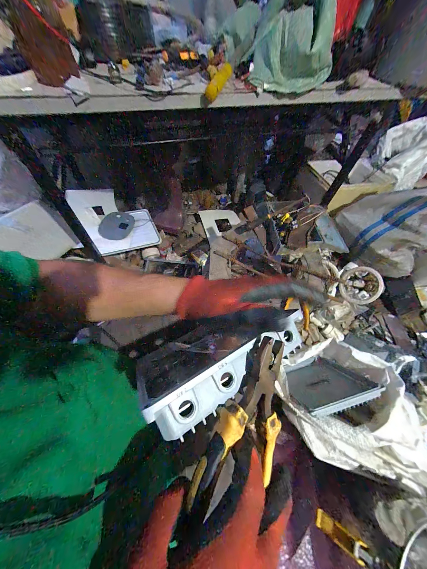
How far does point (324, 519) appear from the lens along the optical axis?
0.429 meters

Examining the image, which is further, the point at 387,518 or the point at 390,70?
the point at 390,70

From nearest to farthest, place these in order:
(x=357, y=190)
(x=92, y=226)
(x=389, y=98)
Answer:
(x=389, y=98)
(x=92, y=226)
(x=357, y=190)

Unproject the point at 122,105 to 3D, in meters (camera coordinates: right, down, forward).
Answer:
(-0.198, -0.389, 0.427)

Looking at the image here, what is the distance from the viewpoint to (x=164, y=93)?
0.427 metres

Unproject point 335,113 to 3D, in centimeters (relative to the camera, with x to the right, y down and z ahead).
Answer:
(45.1, -63.1, 72.2)

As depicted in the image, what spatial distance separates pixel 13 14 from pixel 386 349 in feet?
4.624

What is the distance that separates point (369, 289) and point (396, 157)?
32.29 inches

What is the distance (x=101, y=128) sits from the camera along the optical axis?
43.4cm

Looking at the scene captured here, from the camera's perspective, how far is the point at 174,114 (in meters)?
0.504

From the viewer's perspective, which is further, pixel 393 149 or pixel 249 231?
pixel 393 149

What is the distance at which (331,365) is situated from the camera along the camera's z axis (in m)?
0.693

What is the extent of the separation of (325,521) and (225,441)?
50.4 cm

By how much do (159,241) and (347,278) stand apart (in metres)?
0.936

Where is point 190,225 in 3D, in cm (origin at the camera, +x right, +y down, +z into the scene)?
(-14.0, -35.4, 117.9)

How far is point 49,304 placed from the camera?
261 mm

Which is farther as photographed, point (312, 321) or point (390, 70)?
point (312, 321)

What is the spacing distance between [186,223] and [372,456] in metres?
1.200

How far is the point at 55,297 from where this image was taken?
0.265 m

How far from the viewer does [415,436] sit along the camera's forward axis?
493 mm

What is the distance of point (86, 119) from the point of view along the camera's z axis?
0.417m

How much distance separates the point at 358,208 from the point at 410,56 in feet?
1.624

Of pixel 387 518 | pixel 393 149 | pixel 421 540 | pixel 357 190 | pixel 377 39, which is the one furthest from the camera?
pixel 393 149
